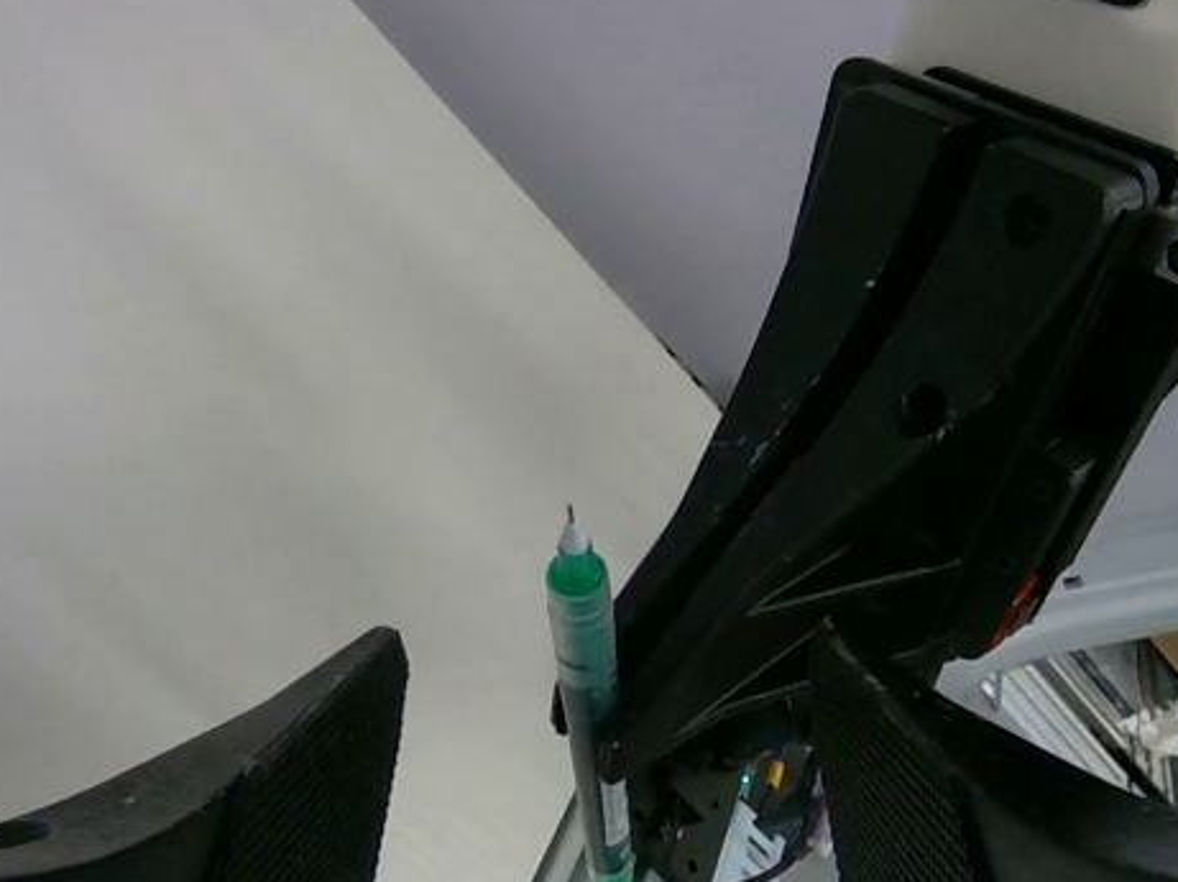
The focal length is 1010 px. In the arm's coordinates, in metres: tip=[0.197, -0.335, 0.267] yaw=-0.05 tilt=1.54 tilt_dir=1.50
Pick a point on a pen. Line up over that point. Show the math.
Pen: pixel (576, 579)
Going straight down, the gripper lands at: (594, 649)
Gap right in the picture ≈ -0.009 m
Gap up in the picture ≈ 0.005 m
Picture right, in the arm's axes = (cos(yaw), sin(yaw)) = (cos(-0.05), sin(-0.05)) = (0.999, -0.050)
Picture up, in the arm's axes = (-sin(yaw), cos(yaw)) = (0.050, 0.999)
Move = gap right × picture right + gap up × picture up = -0.009 × (0.999, -0.050) + 0.005 × (0.050, 0.999) = (-0.009, 0.005) m
New position = tip + move = (0.197, -0.335) + (-0.009, 0.005) = (0.188, -0.330) m
Distance to move = √((-0.009)² + 0.005²) = 0.010 m
Already lined up (within 0.02 m)? 0.010 < 0.02, so yes
